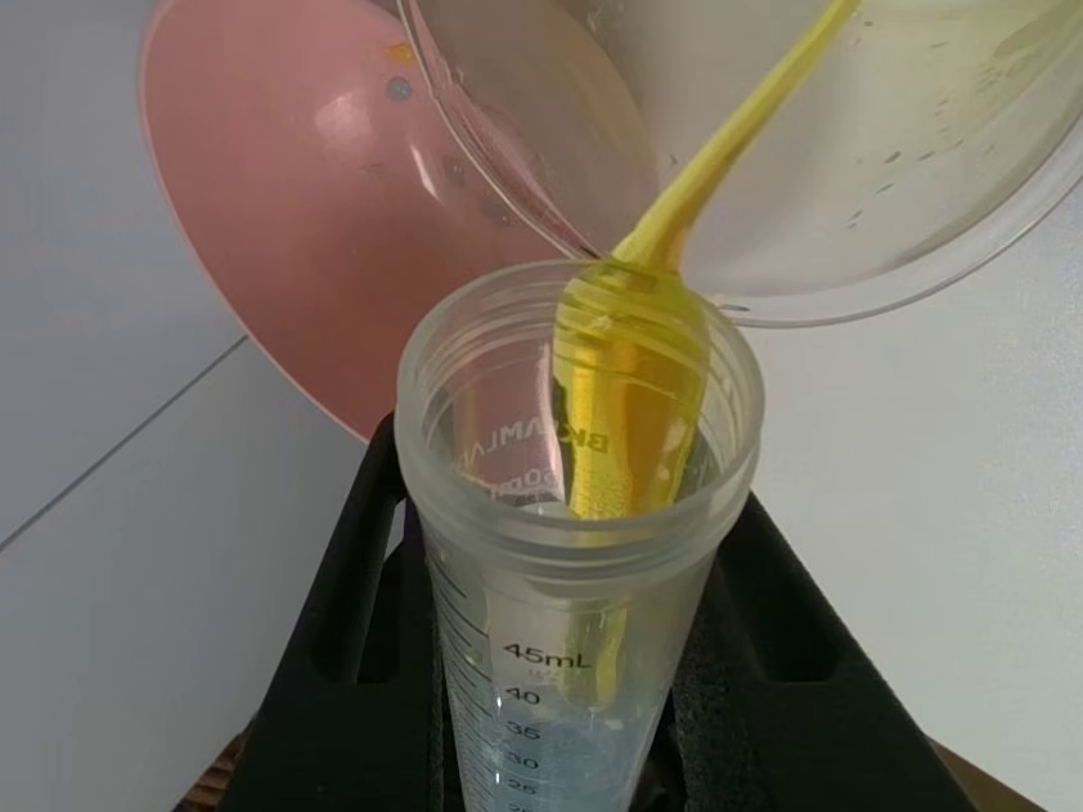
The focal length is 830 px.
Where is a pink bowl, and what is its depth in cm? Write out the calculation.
Position in the image: (342, 214)
Opposite edges: (202, 260), (433, 103)
Span in pixels = sqrt((433 - 202)^2 + (260 - 103)^2) = 279 px
Real span: about 8.4 cm
Depth = focal length * real span / span in pixels = 830 * 8.4 / 279 = 25.0 cm
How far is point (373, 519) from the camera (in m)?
0.100
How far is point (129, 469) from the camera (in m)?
0.400
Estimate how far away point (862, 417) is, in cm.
24.8
